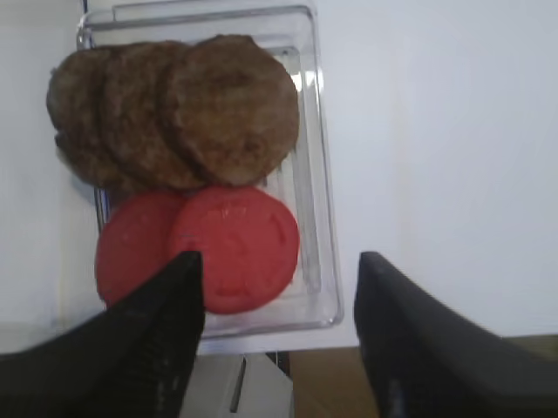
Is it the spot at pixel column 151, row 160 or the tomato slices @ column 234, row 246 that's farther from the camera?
the tomato slices @ column 234, row 246
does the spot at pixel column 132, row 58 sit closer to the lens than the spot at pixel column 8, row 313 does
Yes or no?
yes
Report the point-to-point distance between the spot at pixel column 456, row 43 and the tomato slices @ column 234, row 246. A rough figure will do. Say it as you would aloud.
twenty centimetres
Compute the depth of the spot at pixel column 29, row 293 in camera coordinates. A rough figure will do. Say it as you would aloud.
twenty-nine centimetres
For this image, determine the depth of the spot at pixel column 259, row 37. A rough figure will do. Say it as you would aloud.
twenty-eight centimetres
